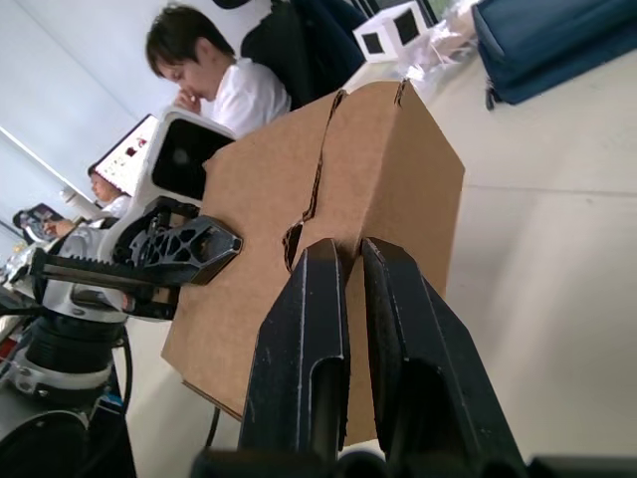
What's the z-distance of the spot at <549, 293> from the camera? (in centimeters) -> approx. 21.6 cm
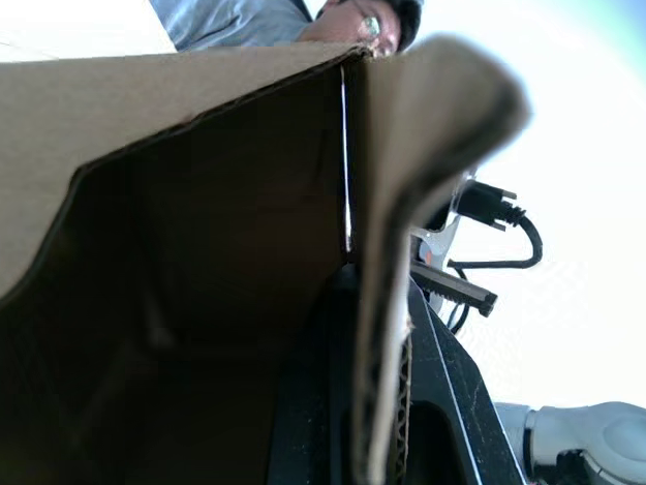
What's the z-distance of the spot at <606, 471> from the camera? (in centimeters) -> approx. 25.8 cm
